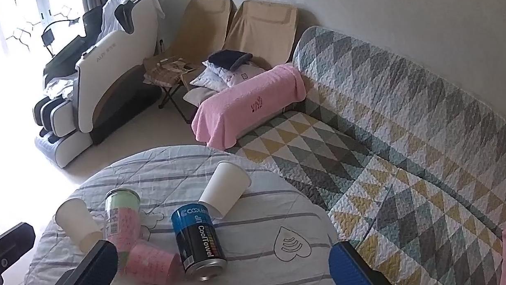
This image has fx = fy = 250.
Prompt: To slide the pink cup at pixel x=149, y=264 until it touches the white paper cup at pixel x=229, y=180, which way, right or left, must the pink cup at pixel x=149, y=264 be pushed as seen in the image?
Response: Right.

Prompt: After a 90-degree counterclockwise rotation of the image, is the white paper cup at pixel x=229, y=180 positioned below or above the pink cup at pixel x=149, y=264?
Response: Above.

